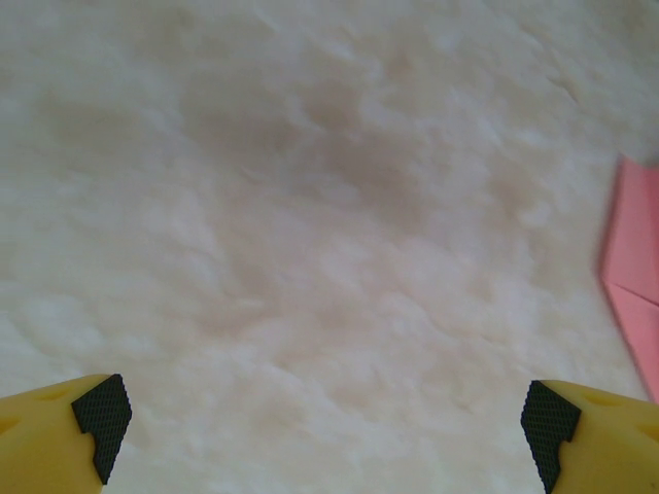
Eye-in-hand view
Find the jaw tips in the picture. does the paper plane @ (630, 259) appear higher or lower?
higher
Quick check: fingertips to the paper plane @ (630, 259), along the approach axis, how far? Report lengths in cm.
around 17.6 cm
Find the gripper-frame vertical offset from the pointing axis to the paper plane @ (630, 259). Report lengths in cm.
5.4 cm down
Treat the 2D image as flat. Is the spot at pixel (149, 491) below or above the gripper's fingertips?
below
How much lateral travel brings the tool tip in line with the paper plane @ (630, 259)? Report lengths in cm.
20.9 cm right
